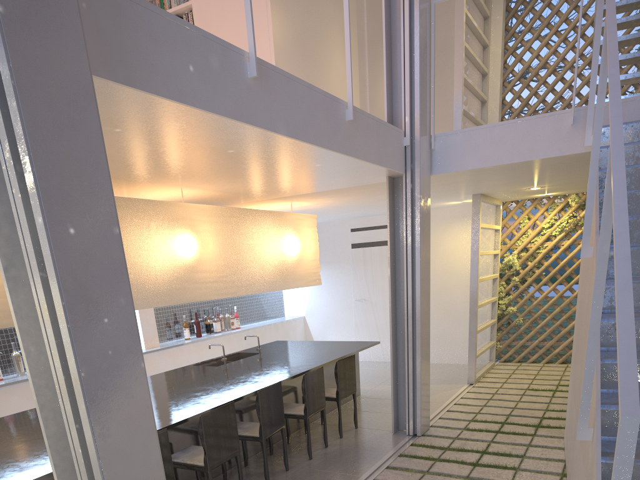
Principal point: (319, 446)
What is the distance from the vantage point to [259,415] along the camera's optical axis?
2.08 metres

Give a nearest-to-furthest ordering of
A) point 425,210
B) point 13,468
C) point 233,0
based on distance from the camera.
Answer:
1. point 13,468
2. point 425,210
3. point 233,0

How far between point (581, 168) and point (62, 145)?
2531mm

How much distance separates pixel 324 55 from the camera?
9.49ft

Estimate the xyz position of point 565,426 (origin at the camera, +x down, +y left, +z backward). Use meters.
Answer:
(-0.10, -1.17, -2.44)

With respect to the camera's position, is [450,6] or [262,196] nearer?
[262,196]

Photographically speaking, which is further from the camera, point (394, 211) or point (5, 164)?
point (394, 211)

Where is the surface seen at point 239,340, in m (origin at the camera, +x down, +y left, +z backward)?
(-0.86, 0.65, -4.14)

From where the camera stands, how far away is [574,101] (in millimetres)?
2026

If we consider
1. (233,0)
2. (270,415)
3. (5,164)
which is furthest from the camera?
(233,0)

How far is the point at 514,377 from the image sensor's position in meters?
3.75

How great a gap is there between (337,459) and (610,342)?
1.30 m

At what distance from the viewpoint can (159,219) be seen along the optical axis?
2.13m

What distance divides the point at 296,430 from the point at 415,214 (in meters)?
1.25

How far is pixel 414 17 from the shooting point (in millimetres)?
2093

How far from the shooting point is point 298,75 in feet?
8.86

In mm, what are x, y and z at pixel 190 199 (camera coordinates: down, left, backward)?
(-1250, 656, -2603)

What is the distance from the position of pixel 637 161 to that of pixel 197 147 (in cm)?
152

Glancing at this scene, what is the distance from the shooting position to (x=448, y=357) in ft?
14.4

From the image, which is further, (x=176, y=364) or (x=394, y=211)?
(x=176, y=364)

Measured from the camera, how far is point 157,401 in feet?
7.17

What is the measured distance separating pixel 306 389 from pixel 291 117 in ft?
3.59

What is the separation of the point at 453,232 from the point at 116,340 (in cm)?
372
